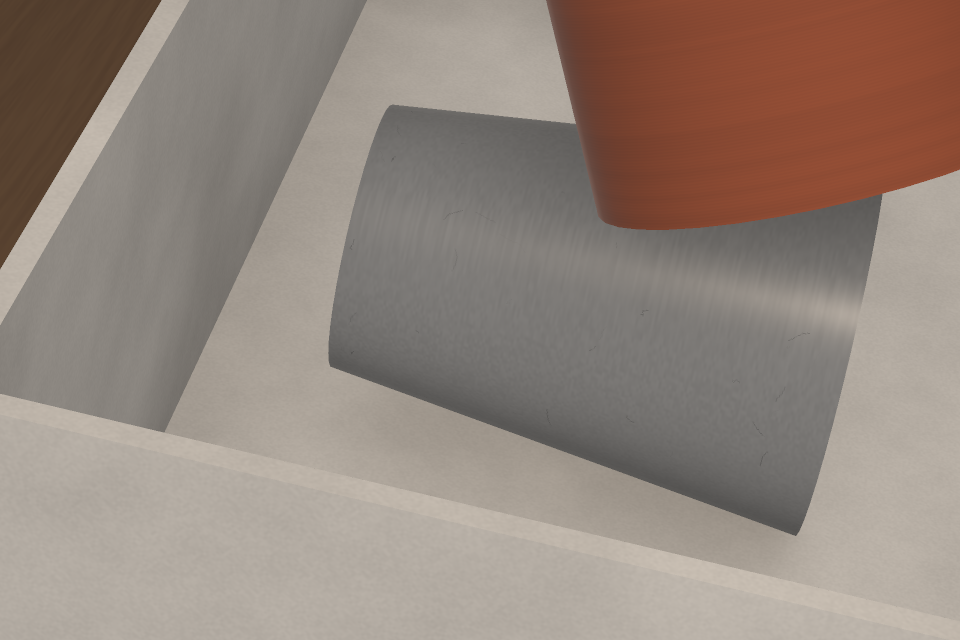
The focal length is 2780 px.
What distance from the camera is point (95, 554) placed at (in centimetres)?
42.2

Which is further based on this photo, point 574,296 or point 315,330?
point 315,330

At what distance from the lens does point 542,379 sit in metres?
0.567

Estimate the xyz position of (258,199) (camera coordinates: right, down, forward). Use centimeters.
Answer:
(-5.2, -2.8, 65.4)

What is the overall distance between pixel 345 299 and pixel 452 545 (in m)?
0.169

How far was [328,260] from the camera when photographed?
660 millimetres

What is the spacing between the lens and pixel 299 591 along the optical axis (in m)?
0.419

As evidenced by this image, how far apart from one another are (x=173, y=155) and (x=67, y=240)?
0.078 m

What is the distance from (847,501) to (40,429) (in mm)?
253

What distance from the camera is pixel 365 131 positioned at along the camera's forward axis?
2.327ft

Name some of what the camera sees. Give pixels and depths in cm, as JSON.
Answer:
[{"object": "cup", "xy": [599, 312], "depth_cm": 55.9}]

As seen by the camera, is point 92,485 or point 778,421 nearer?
point 92,485

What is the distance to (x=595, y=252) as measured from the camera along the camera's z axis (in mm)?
560

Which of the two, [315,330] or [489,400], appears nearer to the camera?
[489,400]

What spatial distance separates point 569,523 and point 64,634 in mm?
182

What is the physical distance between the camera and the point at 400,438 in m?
0.609

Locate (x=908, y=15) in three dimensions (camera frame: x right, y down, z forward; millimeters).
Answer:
(75, -53, 487)

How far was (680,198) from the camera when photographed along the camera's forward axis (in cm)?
50.2
